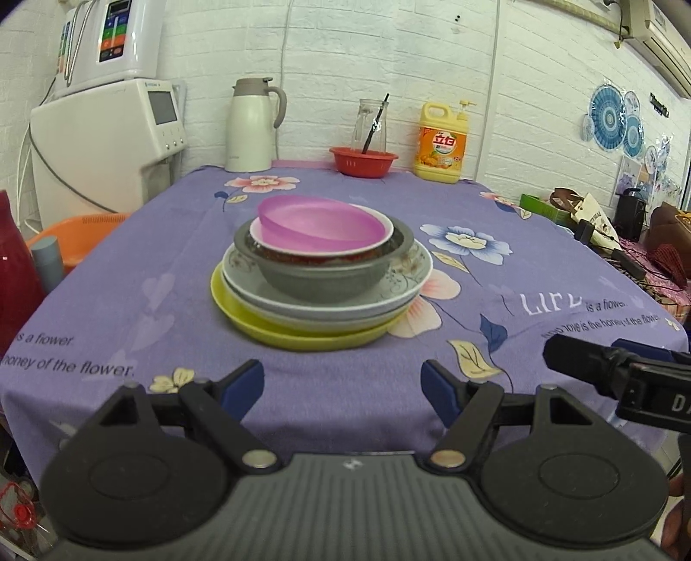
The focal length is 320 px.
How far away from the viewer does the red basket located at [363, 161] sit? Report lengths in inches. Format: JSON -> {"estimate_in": 29.4}
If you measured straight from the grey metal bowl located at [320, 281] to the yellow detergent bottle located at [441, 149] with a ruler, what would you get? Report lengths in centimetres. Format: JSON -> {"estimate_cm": 78.0}
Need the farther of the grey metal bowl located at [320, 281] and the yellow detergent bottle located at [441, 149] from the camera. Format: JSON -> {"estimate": "yellow detergent bottle"}
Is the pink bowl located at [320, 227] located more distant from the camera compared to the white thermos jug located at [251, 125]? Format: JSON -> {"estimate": false}
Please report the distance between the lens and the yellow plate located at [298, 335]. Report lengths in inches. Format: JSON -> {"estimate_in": 8.4}
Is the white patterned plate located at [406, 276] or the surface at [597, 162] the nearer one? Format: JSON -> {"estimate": "white patterned plate located at [406, 276]"}
